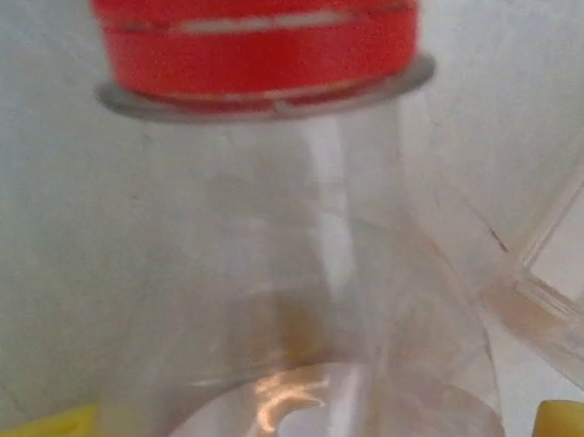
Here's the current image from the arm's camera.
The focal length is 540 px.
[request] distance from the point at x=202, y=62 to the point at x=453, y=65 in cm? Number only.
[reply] 4.7
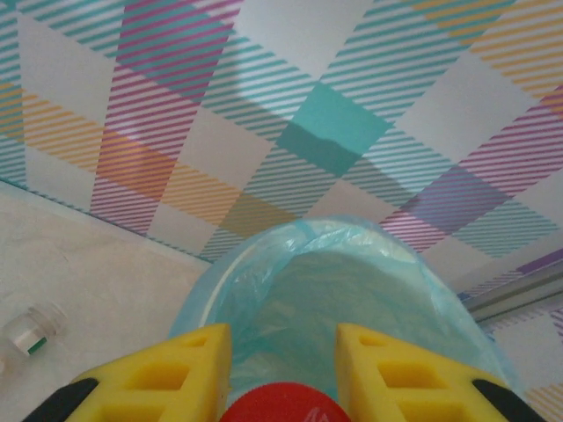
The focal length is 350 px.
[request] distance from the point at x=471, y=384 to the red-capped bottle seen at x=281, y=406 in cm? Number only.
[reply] 3.5
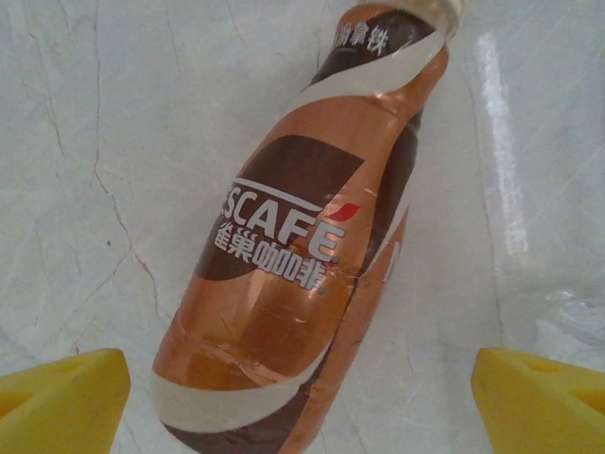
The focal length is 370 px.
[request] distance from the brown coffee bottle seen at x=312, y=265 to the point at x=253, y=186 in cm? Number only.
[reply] 2.6
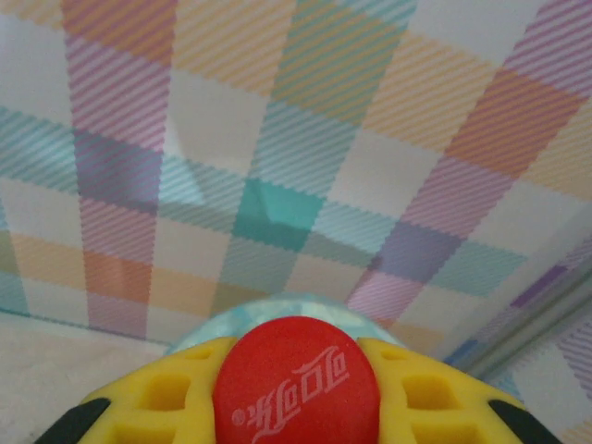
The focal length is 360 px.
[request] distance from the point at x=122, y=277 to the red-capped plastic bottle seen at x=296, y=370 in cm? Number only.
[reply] 48.6
